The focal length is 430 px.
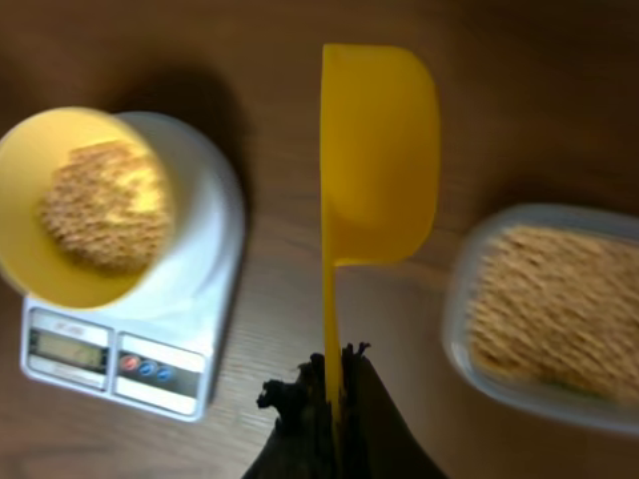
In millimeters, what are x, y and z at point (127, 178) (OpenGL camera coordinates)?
(-129, 41, -289)

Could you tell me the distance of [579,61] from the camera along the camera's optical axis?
297mm

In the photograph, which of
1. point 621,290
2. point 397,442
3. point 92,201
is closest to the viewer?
point 397,442

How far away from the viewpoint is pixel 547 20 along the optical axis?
29.6cm

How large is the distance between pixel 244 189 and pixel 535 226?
200 millimetres

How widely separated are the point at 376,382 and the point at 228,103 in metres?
0.28

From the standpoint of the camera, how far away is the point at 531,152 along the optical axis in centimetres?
30.5

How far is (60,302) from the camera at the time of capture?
0.26 metres

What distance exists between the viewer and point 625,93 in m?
0.30

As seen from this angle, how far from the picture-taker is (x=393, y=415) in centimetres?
6.8

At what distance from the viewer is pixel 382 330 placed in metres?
0.33

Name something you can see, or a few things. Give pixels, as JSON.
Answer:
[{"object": "yellow plastic scoop", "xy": [378, 147]}]

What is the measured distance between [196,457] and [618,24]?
17.76 inches

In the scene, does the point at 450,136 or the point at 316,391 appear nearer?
the point at 316,391

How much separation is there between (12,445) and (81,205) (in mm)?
234

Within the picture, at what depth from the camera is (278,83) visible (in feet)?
1.04

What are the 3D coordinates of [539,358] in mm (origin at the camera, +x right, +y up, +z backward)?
(137, -74, -266)

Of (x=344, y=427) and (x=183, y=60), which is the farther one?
(x=183, y=60)
